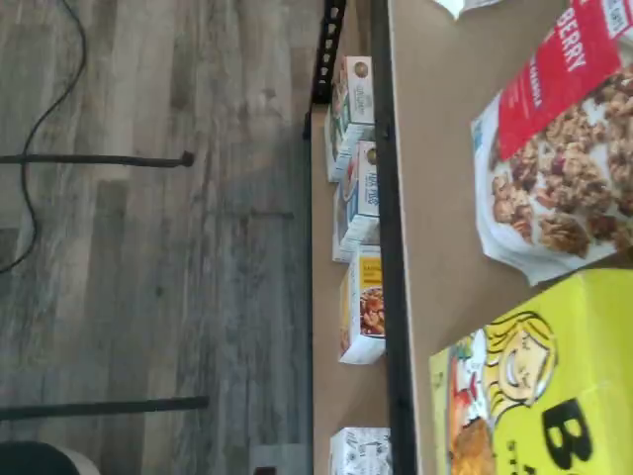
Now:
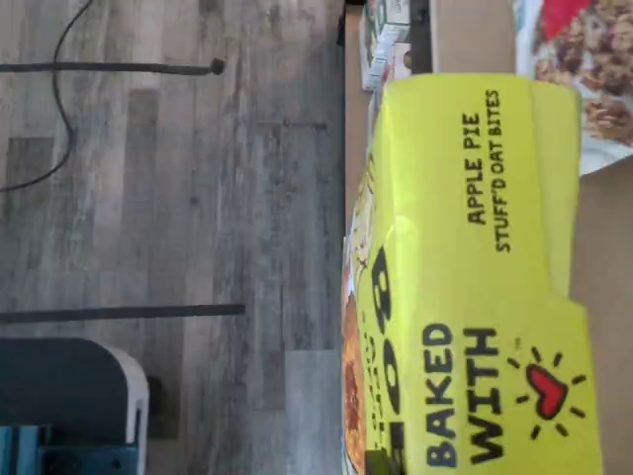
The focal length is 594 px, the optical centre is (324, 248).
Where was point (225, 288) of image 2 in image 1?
[188, 381]
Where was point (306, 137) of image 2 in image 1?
[273, 227]
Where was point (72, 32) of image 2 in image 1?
[43, 126]
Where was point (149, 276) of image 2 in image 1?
[111, 370]
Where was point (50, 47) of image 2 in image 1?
[20, 141]
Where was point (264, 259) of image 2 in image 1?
[230, 350]
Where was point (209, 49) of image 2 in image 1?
[179, 143]
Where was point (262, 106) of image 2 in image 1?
[230, 197]
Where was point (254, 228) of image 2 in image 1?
[221, 317]
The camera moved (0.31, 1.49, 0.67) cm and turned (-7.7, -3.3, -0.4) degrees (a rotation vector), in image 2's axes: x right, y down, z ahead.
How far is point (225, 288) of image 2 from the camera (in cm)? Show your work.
In image 1: (188, 381)
Lens distortion: small
Without the rotation = (188, 381) rotated by (7.7, 3.3, 0.4) degrees = (225, 297)
Disparity in y = 297 - 288 = 9 px, too small to triangulate
Depth by eye: about 104.0 cm
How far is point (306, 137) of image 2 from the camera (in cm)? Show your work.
In image 1: (273, 227)
Lens distortion: small
Without the rotation = (273, 227) rotated by (7.7, 3.3, 0.4) degrees = (307, 146)
Disparity in y = 146 - 137 = 9 px, too small to triangulate
Depth by eye: about 112.0 cm
